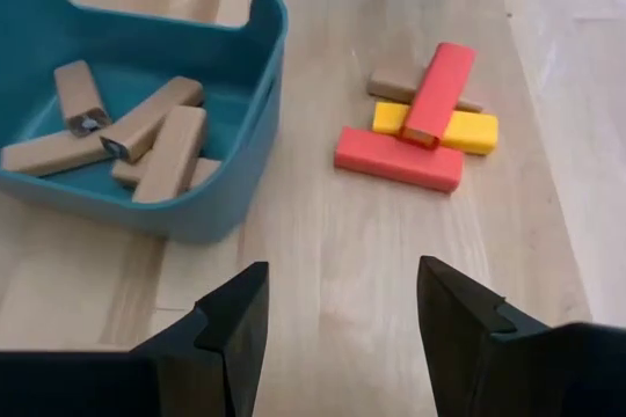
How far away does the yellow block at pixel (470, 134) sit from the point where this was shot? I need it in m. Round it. 0.23 m
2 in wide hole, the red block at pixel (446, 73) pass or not yes
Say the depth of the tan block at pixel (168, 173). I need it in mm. 216 mm
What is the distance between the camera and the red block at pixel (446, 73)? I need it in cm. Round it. 23 cm
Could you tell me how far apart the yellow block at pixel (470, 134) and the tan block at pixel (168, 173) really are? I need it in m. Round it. 0.18 m
